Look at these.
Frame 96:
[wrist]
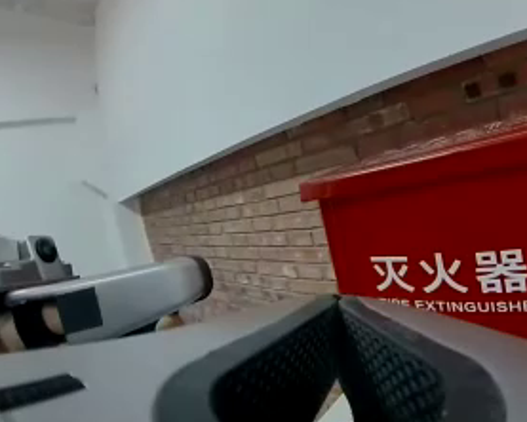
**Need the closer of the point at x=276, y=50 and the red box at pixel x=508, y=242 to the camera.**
the red box at pixel x=508, y=242

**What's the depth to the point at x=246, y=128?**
roughly 32.9 in

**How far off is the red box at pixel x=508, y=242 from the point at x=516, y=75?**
roughly 17.2 in

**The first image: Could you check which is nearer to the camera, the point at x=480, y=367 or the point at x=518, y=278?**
the point at x=480, y=367

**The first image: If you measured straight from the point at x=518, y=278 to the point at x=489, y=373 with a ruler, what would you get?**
roughly 8.0 in

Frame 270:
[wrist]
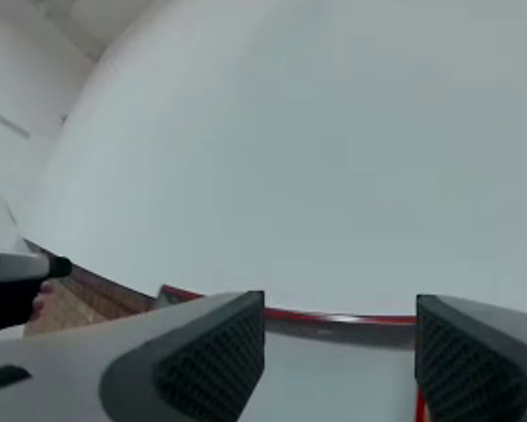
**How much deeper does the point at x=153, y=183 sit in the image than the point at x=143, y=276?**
roughly 3.3 in

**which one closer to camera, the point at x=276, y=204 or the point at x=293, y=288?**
the point at x=293, y=288

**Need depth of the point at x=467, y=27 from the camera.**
roughly 9.5 in

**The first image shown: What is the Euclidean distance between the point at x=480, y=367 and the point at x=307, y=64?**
roughly 26.5 in

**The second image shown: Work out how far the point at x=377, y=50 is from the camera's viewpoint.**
roughly 12.8 in

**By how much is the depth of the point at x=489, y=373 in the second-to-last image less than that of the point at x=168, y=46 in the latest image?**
35.0 in

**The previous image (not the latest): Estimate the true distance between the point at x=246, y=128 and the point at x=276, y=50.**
roughly 9.8 in

